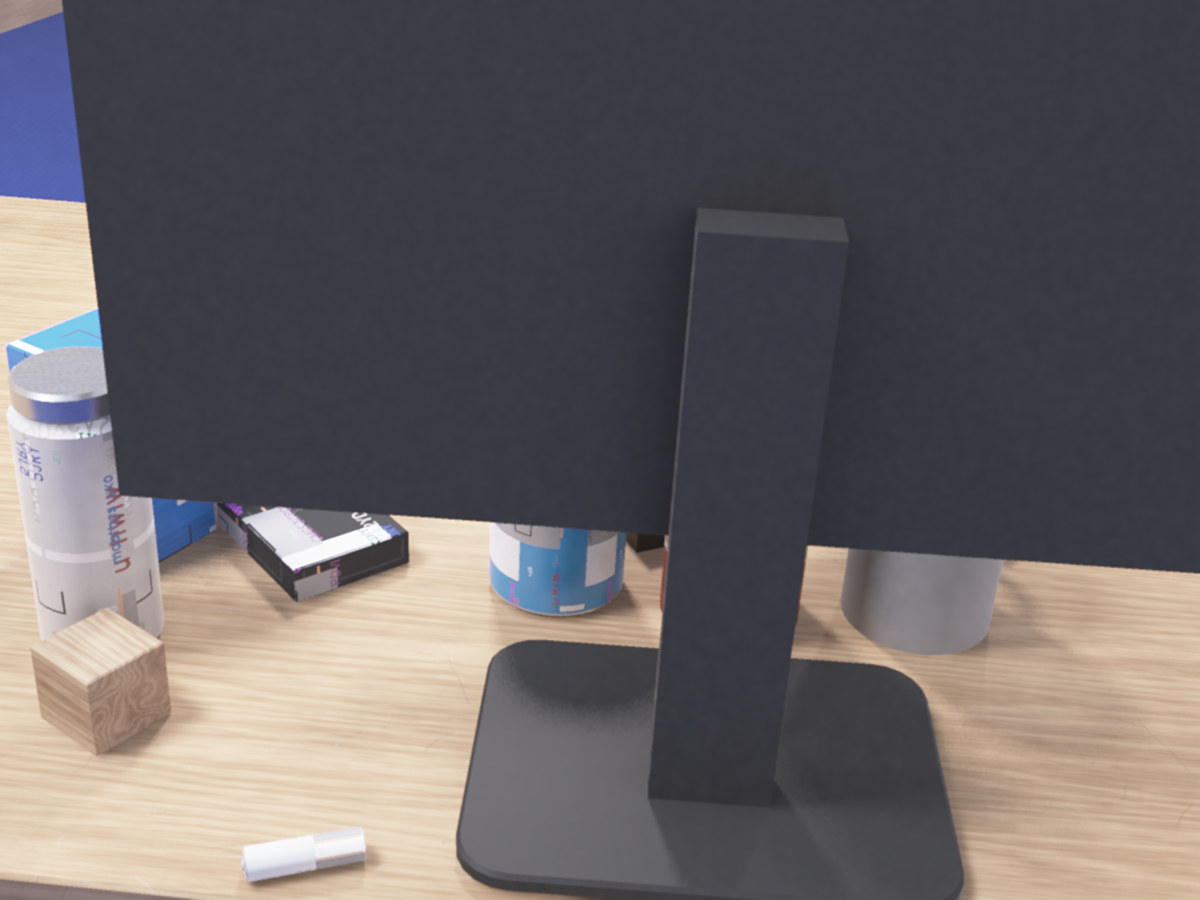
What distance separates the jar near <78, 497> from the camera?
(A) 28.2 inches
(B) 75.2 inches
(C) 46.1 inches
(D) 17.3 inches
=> A
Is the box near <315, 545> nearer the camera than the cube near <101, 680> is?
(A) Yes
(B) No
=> B
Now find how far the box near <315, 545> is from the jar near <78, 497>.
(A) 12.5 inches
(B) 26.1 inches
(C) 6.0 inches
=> C
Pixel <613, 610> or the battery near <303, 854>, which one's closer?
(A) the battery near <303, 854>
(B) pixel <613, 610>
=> A
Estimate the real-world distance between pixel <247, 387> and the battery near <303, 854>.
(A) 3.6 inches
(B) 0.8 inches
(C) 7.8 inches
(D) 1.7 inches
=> C
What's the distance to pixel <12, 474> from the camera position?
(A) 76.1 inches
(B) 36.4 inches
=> B
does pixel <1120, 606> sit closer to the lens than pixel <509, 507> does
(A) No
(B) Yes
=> A
